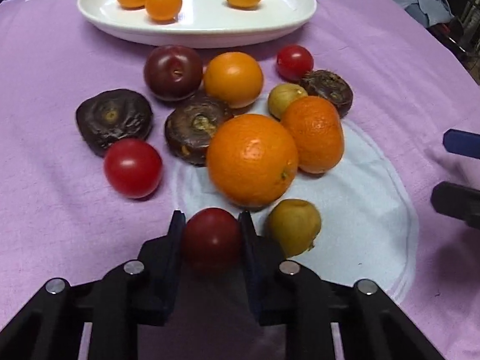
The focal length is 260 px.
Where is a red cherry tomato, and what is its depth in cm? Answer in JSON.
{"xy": [133, 166], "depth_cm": 12.0}
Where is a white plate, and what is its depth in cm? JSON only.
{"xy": [205, 21], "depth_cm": 22.8}
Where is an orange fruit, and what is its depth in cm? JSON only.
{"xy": [252, 154], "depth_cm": 10.9}
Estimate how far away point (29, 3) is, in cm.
27.0
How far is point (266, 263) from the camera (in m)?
0.082
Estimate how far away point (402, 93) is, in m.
0.205
